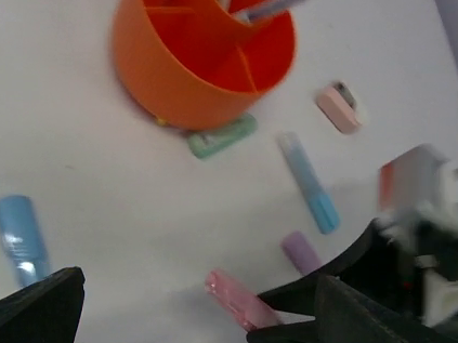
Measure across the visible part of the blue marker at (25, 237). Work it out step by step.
Physical size ≈ 2.8 cm
Endpoints: (2, 245), (41, 233)
Size in pixels = √((41 − 2)² + (245 − 233)²) = 41 px
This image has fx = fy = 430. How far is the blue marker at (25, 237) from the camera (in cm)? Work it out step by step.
Depth = focal length × physical size ÷ size in pixels = 430 × 2.8 ÷ 41 = 29.4 cm
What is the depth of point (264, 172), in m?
0.447
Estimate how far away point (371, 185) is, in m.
0.532
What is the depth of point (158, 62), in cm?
31.3
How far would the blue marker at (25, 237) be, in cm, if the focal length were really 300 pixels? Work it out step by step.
Depth = focal length × physical size ÷ size in pixels = 300 × 2.8 ÷ 41 = 20.5 cm
